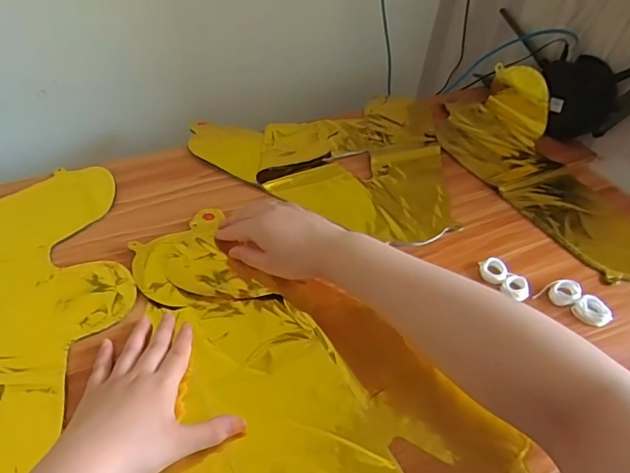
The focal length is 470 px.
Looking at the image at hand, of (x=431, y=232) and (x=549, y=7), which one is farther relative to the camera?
(x=549, y=7)

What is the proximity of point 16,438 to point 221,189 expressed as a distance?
1.178 ft

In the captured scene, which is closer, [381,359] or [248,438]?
[248,438]

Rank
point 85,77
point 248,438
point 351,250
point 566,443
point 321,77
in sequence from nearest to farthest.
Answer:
1. point 566,443
2. point 248,438
3. point 351,250
4. point 321,77
5. point 85,77

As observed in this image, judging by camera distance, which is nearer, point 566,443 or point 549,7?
point 566,443

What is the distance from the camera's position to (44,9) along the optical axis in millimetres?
1016

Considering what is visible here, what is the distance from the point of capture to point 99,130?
3.700ft

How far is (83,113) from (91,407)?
0.961 metres

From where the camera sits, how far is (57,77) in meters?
1.073

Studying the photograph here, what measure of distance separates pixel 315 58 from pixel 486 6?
30.8 cm

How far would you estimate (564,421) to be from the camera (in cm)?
32.6

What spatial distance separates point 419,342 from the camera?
40.5 cm

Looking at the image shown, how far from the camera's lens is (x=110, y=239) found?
52.1cm

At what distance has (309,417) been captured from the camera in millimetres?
400

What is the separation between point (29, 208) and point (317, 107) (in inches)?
24.52

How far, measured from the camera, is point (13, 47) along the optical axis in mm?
1005

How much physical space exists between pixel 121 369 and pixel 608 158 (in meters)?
0.702

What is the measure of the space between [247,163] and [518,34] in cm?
49.3

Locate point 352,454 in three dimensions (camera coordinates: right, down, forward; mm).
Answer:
(29, 181, 380)

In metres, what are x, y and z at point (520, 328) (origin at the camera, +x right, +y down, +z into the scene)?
(0.148, 0.068, 0.352)

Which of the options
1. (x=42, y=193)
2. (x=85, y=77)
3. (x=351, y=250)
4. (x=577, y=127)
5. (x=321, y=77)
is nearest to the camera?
(x=351, y=250)

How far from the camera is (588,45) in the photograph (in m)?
0.700

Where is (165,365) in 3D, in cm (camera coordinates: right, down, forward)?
(-13.2, 11.3, 39.2)
